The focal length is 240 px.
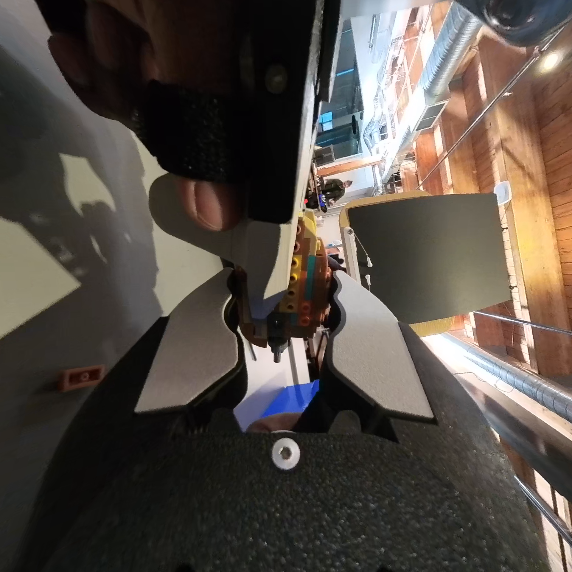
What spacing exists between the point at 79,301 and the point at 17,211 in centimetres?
4.1

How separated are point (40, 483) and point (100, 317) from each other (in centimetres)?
6.5

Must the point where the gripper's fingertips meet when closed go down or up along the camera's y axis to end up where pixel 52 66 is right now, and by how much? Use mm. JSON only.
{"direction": "up", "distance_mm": 97}

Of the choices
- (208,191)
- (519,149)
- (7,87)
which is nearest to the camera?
(208,191)

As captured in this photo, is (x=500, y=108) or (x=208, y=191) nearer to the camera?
(x=208, y=191)

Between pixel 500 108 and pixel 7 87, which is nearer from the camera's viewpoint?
pixel 7 87

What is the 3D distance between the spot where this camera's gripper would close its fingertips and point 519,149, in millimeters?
4153

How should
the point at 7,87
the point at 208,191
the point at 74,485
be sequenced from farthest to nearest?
the point at 7,87 → the point at 208,191 → the point at 74,485

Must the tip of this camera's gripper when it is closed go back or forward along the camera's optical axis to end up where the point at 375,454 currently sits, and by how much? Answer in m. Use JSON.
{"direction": "back", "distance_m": 0.094}

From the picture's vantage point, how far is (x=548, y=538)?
3.408 metres

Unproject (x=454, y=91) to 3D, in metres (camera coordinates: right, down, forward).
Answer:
(2.771, -3.187, 3.940)

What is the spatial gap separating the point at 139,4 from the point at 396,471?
0.127 meters

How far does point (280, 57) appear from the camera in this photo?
5.6cm

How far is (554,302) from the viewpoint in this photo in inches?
109.68

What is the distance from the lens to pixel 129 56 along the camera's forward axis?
8.4 cm

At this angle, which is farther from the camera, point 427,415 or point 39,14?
point 39,14

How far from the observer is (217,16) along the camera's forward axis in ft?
0.192

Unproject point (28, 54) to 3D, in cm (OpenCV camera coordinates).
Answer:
(-11.4, -10.2, 10.6)

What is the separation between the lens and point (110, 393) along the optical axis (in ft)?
0.210

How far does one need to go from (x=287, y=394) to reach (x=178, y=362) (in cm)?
32.8

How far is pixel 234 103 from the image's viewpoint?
0.065 m

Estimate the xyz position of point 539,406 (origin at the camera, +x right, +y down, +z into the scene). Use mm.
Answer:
(2816, 1338, 2664)

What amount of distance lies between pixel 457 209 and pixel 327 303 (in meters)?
0.639

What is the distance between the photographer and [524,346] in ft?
11.274

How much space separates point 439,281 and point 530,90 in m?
3.994

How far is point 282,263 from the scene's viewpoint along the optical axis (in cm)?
9.3

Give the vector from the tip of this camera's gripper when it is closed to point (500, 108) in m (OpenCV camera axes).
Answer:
(2.545, -2.101, 2.708)
